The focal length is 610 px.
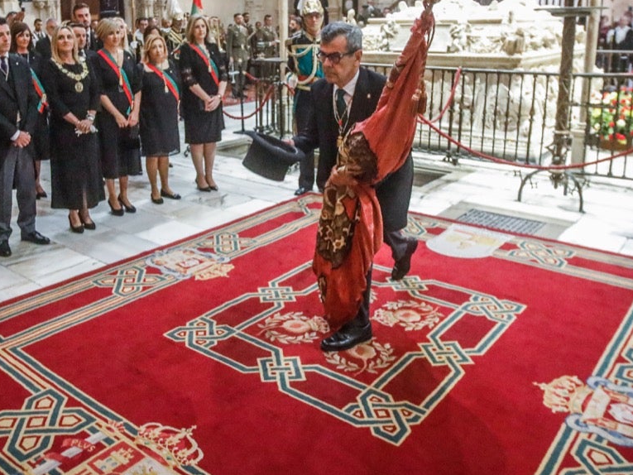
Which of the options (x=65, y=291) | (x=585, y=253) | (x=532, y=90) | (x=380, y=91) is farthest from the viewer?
(x=532, y=90)

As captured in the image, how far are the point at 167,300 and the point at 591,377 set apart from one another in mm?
2517

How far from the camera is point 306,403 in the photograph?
10.2 ft

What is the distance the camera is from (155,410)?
3.02m

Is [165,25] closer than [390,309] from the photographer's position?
No

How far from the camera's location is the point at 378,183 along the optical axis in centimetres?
356

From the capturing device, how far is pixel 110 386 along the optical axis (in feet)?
10.5

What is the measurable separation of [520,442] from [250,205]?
12.6 ft

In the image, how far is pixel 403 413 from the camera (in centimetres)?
308

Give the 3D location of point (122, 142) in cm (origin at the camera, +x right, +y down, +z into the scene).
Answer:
(-195, -94, 583)

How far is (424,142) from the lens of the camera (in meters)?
8.59

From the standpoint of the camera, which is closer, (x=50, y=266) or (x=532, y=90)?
(x=50, y=266)

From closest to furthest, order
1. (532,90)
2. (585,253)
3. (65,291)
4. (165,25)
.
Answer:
(65,291) < (585,253) < (532,90) < (165,25)

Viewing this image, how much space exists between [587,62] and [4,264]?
6.15 metres

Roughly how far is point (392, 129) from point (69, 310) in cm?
241

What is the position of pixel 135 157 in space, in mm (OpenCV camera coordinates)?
(-1876, -823, 6049)

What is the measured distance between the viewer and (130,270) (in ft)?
15.0

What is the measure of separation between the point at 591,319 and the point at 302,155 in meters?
2.03

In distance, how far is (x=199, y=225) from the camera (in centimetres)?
562

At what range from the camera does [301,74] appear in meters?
6.97

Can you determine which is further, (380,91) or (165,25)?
(165,25)

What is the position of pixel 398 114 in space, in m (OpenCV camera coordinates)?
(0.41, -0.64, 3.13)

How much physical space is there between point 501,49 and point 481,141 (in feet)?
5.15
